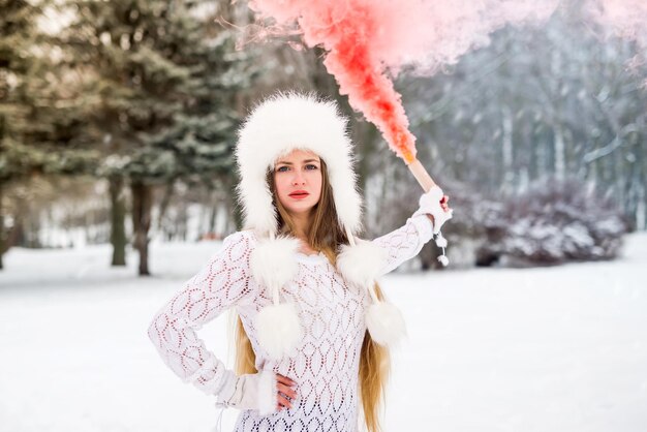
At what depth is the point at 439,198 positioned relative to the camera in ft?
8.72

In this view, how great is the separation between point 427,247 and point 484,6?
36.8 ft

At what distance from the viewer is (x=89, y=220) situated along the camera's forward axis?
50.8 meters

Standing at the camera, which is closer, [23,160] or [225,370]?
[225,370]

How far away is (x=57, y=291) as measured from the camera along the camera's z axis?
14.1 metres

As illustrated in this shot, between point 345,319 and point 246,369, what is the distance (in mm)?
554

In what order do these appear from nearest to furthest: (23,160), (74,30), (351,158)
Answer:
(351,158) → (23,160) → (74,30)

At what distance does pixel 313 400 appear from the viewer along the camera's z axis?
6.86 ft

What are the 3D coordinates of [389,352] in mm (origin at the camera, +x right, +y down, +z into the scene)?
(290, 604, 2426)

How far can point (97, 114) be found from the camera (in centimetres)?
1587

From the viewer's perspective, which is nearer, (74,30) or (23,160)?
(23,160)

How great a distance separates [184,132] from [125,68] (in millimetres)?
2643

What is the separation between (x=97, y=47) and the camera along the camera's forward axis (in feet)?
52.3

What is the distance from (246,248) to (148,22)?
613 inches

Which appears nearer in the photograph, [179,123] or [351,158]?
[351,158]

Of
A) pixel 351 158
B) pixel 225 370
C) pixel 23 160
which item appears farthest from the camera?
pixel 23 160

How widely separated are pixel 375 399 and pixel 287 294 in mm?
735

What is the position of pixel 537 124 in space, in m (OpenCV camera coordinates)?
(12.61, -5.38, 32.31)

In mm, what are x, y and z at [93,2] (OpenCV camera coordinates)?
(-6288, -5836, 15031)

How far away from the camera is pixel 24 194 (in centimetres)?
1956

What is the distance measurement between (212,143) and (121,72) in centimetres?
352

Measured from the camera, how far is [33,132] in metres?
14.4

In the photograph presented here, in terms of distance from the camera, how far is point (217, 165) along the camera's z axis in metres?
15.3
